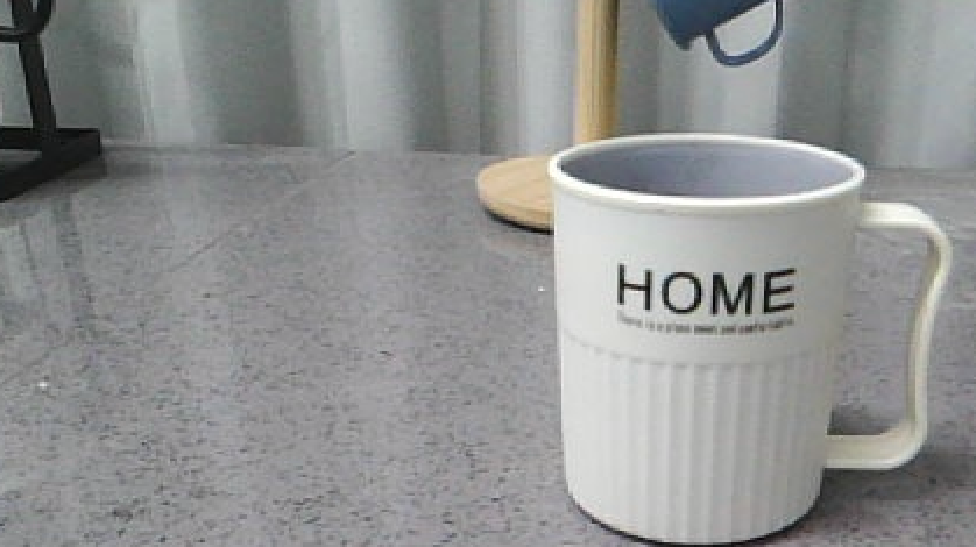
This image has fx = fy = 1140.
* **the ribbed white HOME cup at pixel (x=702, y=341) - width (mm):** 104
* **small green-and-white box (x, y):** no small green-and-white box in this image
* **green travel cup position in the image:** not in the image
